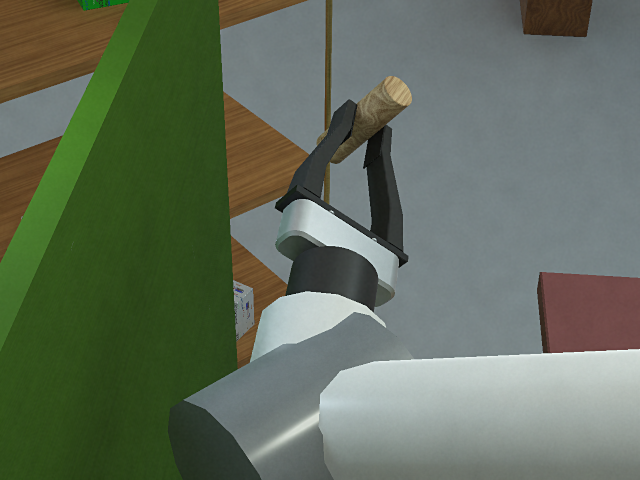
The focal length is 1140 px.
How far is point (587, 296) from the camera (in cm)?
119.0
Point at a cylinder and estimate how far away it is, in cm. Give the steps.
Position in the image: (373, 114)
Opposite edges: (356, 110), (376, 132)
Size in pixels = √((376 − 356)² + (132 − 110)²) = 30 px
True size ≈ 2.1 cm
Distance = focal length × true size ÷ size in pixels = 1140 × 2.1 ÷ 30 = 79.8 cm
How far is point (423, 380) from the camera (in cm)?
54.9
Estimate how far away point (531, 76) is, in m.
3.005
